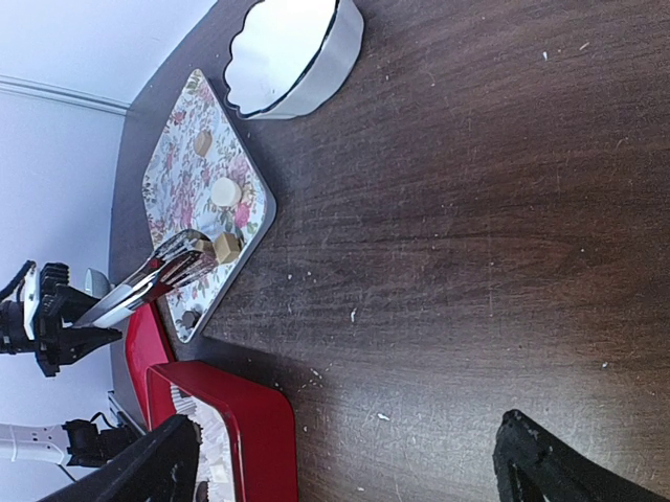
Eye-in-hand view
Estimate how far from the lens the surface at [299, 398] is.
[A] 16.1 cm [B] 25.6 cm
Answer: [B] 25.6 cm
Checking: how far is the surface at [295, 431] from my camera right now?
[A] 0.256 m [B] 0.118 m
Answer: [A] 0.256 m
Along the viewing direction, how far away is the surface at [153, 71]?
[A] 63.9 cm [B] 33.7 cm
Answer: [A] 63.9 cm
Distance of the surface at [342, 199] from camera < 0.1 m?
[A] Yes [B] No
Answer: [B] No
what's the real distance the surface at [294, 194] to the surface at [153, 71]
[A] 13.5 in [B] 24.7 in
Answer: [B] 24.7 in
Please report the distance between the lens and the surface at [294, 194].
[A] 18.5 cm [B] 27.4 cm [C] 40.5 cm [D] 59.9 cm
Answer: [B] 27.4 cm
